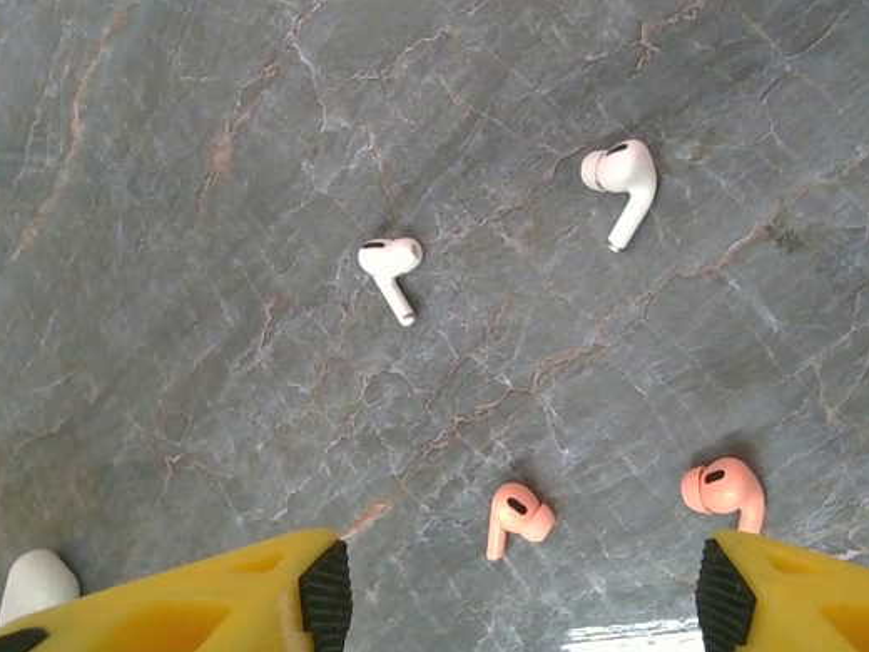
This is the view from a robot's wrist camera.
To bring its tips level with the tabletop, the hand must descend 11.7 centimeters.
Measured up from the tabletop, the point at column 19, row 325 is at 0.0 centimeters.
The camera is 19.8 centimeters above the tabletop.
